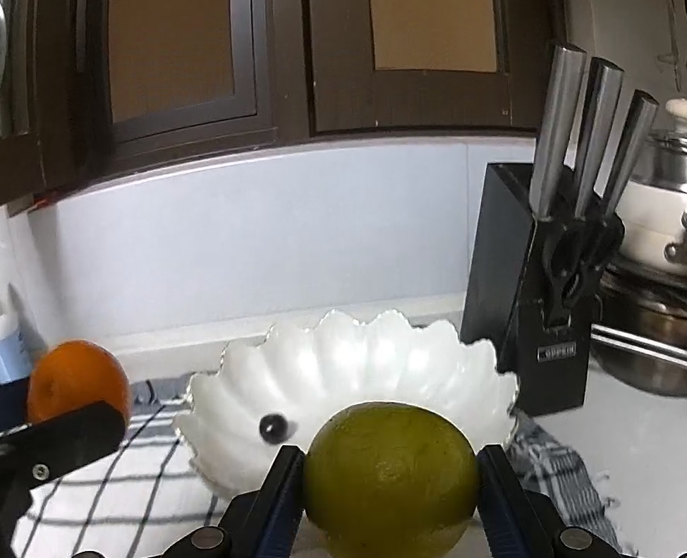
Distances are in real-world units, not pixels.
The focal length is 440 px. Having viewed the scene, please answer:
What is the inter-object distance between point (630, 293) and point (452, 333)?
0.198 meters

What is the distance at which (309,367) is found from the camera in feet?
1.510

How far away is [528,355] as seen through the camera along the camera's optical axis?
0.364 meters

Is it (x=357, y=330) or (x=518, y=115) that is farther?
(x=518, y=115)

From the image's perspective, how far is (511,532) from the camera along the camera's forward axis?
7.3cm

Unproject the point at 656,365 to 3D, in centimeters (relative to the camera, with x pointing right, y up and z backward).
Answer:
(33.1, -8.2, -36.9)

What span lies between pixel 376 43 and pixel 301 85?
11.0 centimetres

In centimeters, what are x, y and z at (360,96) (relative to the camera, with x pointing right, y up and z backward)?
(1.7, 23.2, -51.7)

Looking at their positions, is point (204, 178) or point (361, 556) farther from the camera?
point (204, 178)

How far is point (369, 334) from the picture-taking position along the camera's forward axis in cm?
47.1

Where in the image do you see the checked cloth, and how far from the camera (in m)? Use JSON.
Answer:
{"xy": [117, 487], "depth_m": 0.336}

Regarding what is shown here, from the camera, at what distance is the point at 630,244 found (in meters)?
0.388

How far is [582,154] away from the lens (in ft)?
0.918

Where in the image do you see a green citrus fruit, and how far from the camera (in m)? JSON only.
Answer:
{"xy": [390, 485], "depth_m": 0.093}

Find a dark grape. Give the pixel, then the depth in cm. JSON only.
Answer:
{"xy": [272, 429], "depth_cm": 37.0}

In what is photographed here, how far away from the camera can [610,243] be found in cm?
30.6

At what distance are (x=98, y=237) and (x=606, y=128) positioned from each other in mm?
535

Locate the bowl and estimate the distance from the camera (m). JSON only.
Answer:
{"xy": [385, 353], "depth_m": 0.458}

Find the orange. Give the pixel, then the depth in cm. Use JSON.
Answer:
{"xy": [78, 392], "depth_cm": 12.9}

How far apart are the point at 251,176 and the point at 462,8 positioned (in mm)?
369

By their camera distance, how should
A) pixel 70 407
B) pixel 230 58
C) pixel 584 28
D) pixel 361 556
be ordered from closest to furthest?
1. pixel 361 556
2. pixel 70 407
3. pixel 584 28
4. pixel 230 58

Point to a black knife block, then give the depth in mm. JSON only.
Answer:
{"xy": [533, 290], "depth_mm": 348}

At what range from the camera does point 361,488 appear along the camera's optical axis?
0.094 meters
